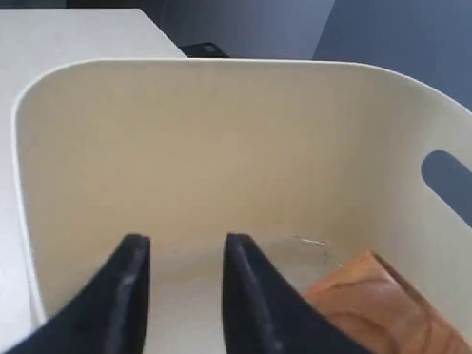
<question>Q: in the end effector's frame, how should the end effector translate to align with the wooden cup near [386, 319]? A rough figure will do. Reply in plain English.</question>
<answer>Approximately 9cm right and 8cm down.</answer>
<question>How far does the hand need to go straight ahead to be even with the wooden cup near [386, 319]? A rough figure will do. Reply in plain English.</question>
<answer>Roughly 7cm.</answer>
